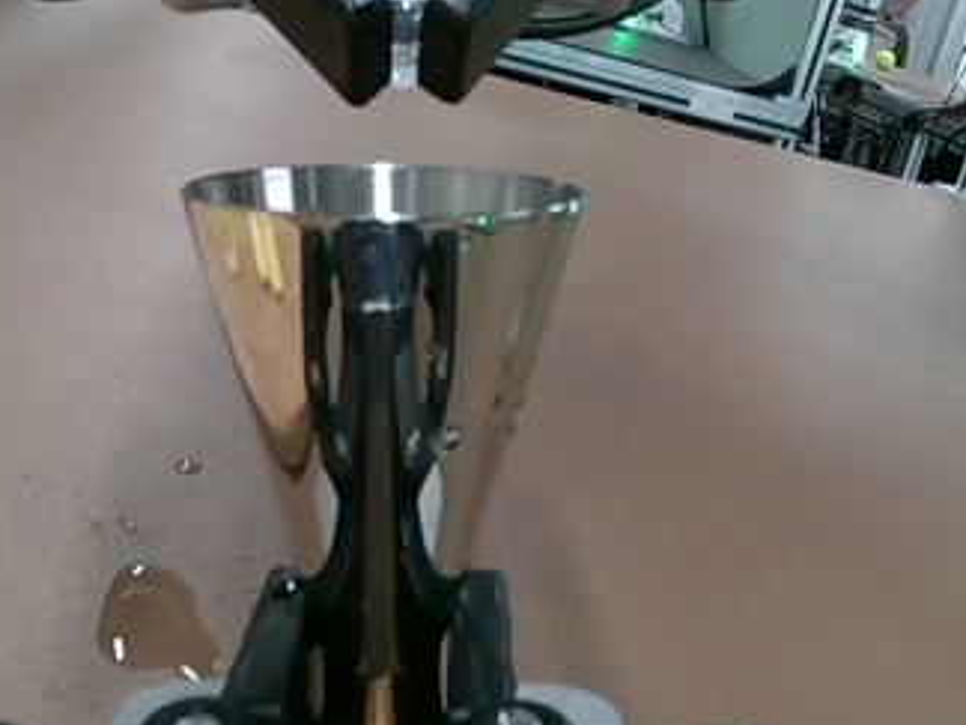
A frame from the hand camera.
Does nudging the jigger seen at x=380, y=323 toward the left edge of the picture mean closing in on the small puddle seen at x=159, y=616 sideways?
yes

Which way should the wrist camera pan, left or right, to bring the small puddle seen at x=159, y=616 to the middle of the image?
left

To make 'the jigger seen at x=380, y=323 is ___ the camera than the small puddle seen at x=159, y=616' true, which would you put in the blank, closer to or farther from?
closer to

